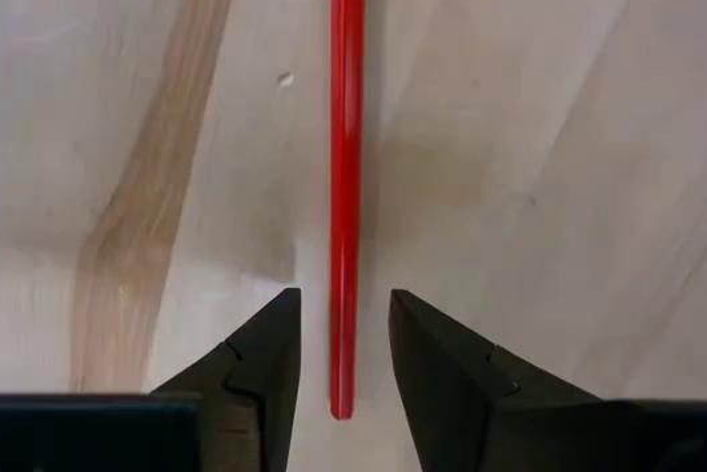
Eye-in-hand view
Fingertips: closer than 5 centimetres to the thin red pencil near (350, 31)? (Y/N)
N
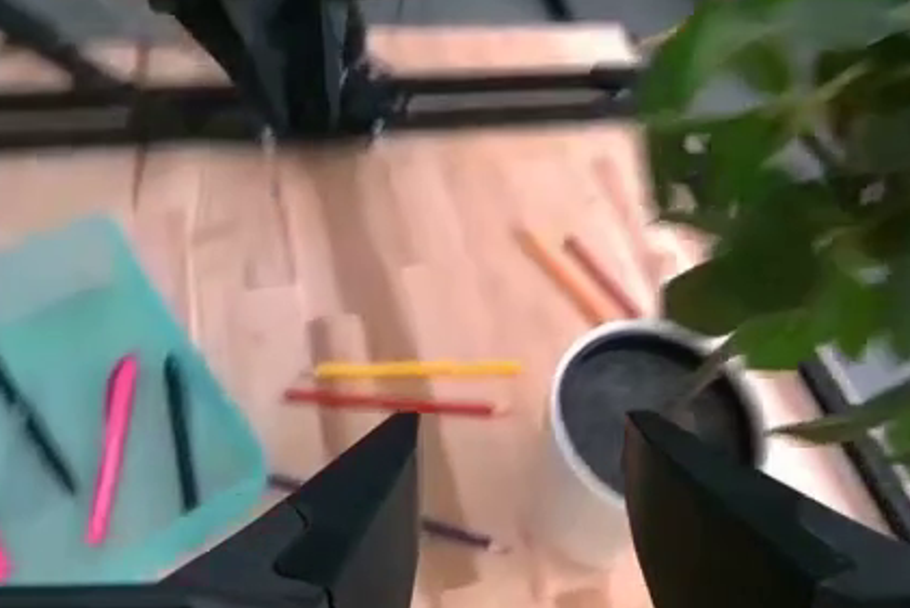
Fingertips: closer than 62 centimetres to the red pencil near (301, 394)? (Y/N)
Y
